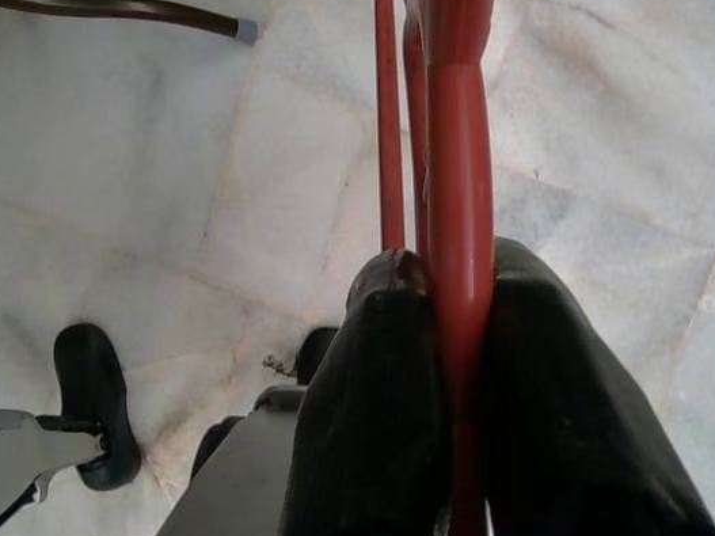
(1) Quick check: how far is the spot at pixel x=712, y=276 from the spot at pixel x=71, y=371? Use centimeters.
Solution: about 76 centimeters
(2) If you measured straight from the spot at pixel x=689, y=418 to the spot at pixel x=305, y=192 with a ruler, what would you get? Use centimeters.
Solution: about 53 centimeters
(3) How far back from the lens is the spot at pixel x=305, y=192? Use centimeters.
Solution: about 65 centimeters
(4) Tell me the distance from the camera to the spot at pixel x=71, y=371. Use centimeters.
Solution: about 64 centimeters
